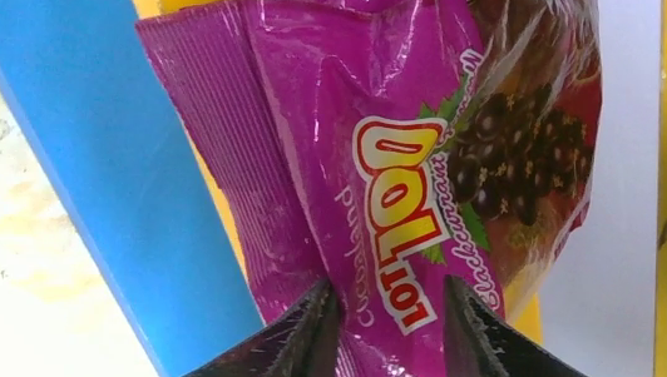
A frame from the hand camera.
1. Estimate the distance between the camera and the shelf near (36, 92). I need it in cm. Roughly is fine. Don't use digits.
twenty-six centimetres
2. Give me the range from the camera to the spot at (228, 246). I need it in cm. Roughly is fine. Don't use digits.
thirty-four centimetres
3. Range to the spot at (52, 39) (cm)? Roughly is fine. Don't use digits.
twenty-six centimetres
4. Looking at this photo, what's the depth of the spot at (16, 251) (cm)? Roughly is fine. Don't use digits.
twenty-seven centimetres
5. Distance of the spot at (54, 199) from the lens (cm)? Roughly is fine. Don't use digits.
twenty-eight centimetres
